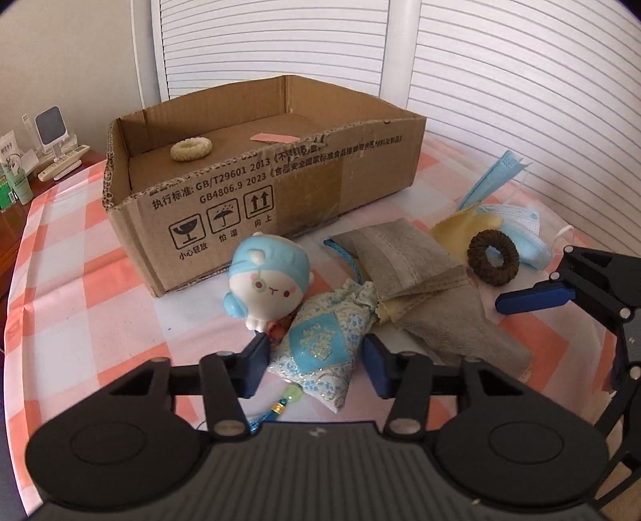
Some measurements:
The white-and-blue plush toy at 270,275 narrower than 7 cm?
Answer: yes
What displacement of the white-and-blue plush toy at 270,275, in camera-frame left/right, up/down and forward/back, would make it coincide with the cardboard box at 181,219? I need it in cm. A rough figure will do. Positive means left and up and forward.
Answer: +5, +3, +0
